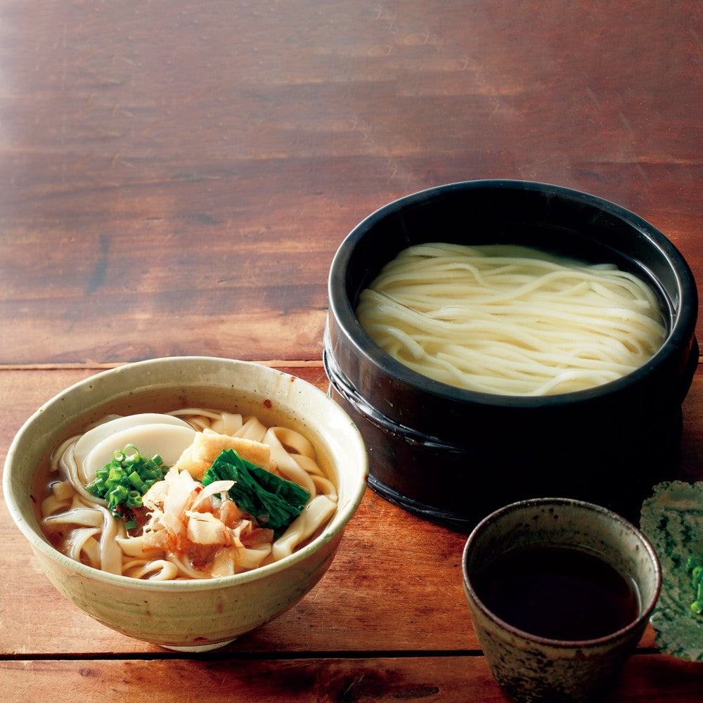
Q1. Does the gap between the lens and point (218, 288) exceed 2m?
A1. no

Q2. Does the gap between the lens and the bowl rim at (510, 401) exceed 0.4m?
A2. yes

Q3. Does the gap between the lens and the chopped green onion at (126, 480) exceed 0.3m?
A3. yes

Q4. Does the gap between the lens and point (109, 350) exceed 0.42m?
A4. yes

Q5. Does the gap between the lens and the fried tofu slice at (214, 449) exceed 0.3m?
A5. yes

Q6. Does the gap between the lens and point (190, 461) exceed 0.5m?
A6. yes

Q7. please estimate depth for point (347, 321)
In meters, please. Number only.
A7. 0.731

Q8. Straight-line distance, the bowl rim at (510, 401) to the chopped green onion at (126, 480)? In meters, please. Number only.
A8. 0.193

